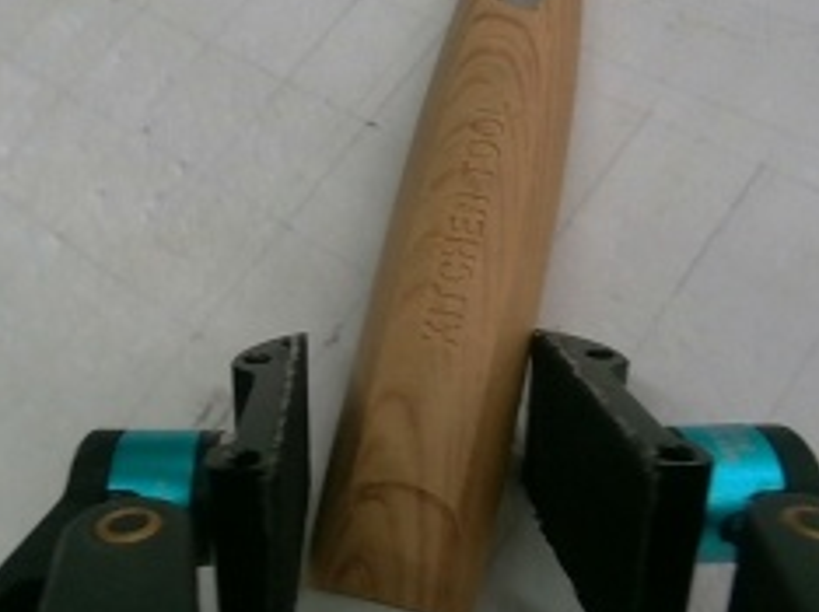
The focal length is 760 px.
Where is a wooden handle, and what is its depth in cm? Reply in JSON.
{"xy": [411, 491], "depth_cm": 9.9}
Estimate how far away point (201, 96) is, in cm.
14.4
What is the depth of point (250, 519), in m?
0.071
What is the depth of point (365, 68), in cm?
13.8
